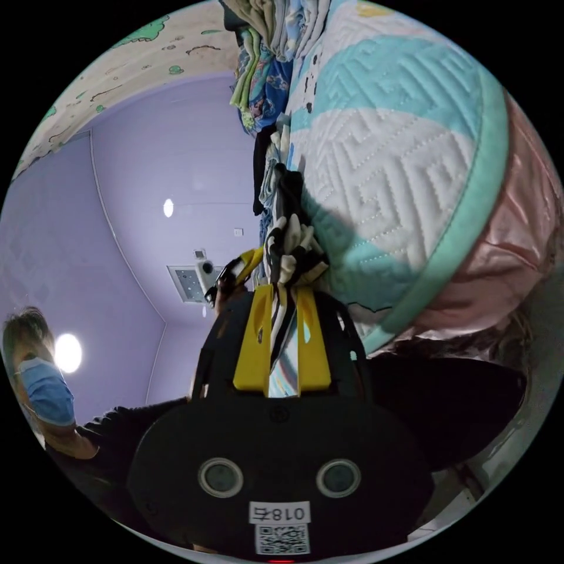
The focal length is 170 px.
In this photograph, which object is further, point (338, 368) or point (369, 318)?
point (369, 318)

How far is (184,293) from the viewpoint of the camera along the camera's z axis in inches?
107.46

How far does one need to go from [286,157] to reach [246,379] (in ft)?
1.882

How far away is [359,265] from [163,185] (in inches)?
86.25

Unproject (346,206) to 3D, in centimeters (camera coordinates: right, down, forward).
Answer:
(4.5, -5.9, 10.6)

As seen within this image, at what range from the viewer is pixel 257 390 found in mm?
59

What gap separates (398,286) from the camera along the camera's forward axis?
9.5 centimetres

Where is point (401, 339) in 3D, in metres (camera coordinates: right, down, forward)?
(0.110, 0.048, 0.129)

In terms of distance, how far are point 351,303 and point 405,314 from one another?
46 millimetres

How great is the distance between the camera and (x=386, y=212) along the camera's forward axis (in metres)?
0.081

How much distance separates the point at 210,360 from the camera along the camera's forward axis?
2.66 inches

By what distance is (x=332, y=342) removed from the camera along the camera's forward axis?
0.252ft

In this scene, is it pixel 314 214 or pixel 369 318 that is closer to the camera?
pixel 369 318

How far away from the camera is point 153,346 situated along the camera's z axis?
2.887m

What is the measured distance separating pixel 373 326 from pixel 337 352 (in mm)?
74

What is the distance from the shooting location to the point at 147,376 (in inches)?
99.24

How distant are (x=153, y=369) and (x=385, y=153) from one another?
4.391m

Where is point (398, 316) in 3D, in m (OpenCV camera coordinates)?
(0.085, 0.021, 0.106)

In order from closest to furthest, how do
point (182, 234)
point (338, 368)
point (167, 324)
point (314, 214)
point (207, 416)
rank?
1. point (207, 416)
2. point (338, 368)
3. point (314, 214)
4. point (182, 234)
5. point (167, 324)

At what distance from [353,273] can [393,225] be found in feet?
0.165

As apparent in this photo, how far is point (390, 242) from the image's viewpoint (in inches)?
3.41

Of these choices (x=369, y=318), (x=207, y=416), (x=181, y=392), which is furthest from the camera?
(x=181, y=392)

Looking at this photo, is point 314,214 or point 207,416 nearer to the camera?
point 207,416
